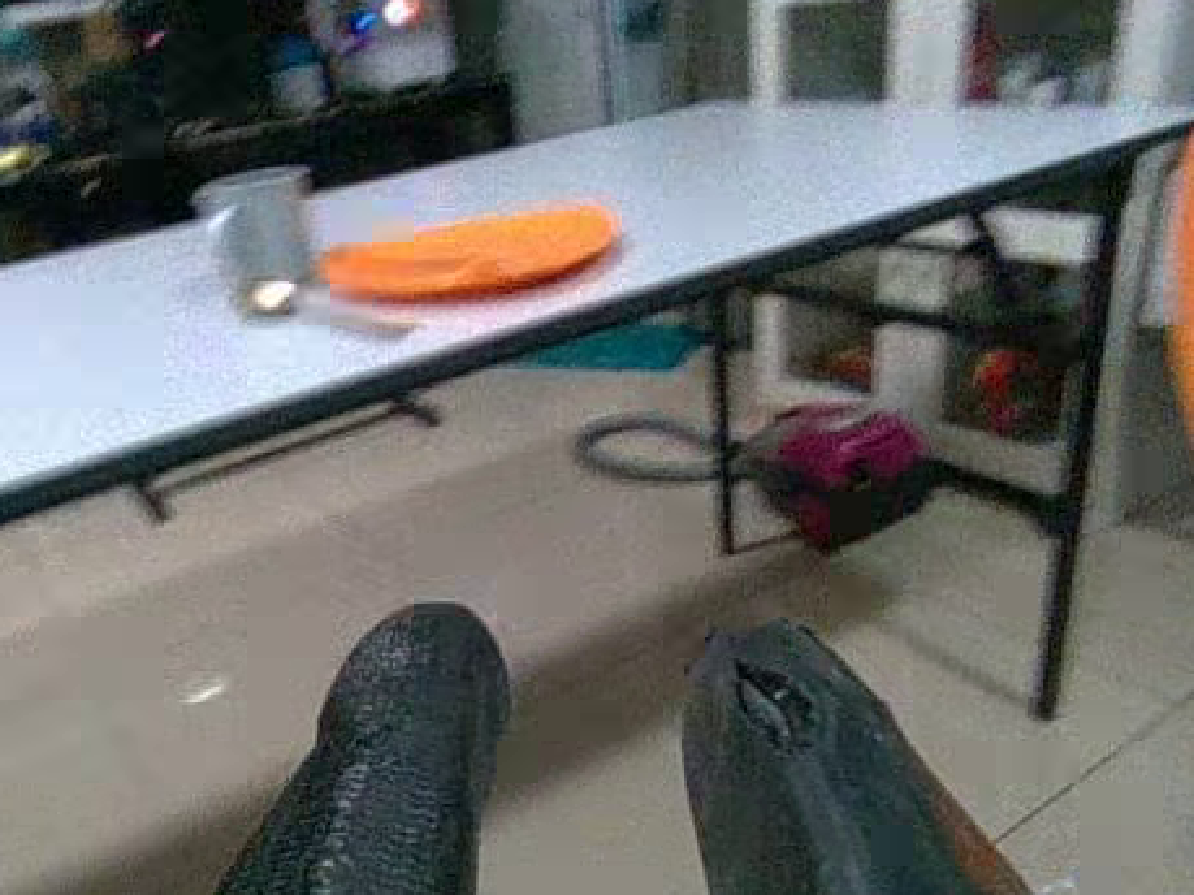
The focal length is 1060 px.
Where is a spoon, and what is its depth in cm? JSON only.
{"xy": [274, 300], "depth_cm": 72.1}
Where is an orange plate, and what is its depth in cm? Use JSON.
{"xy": [505, 251], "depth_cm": 79.3}
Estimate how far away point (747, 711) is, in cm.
7.7
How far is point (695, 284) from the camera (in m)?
0.697
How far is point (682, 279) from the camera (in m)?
0.689
